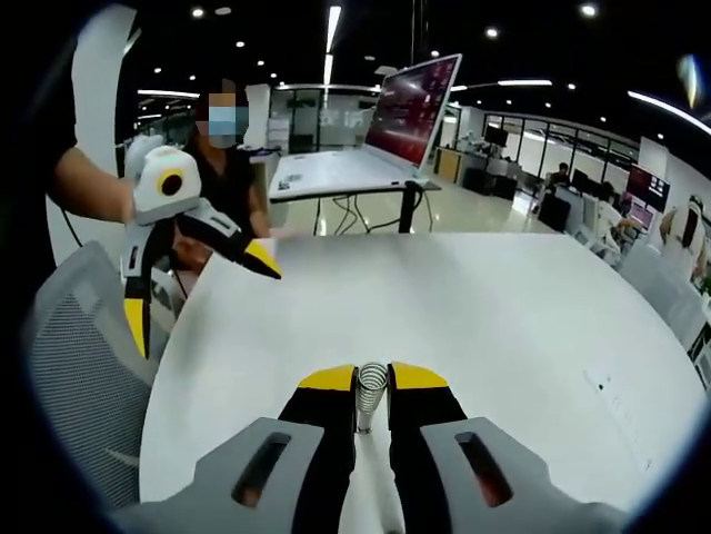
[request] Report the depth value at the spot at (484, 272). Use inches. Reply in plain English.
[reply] The spot at (484, 272) sits about 16.8 in away.
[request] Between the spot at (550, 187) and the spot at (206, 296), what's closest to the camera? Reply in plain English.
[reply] I'd say the spot at (206, 296).
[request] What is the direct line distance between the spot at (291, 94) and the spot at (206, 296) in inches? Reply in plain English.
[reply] I'd say 239.0 in.
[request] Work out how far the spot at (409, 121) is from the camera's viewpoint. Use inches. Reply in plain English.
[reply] Maybe 15.3 in.
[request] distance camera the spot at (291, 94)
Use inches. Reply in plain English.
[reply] That's 175.6 in.
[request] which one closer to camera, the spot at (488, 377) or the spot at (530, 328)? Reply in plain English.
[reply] It looks like the spot at (488, 377) is nearer.
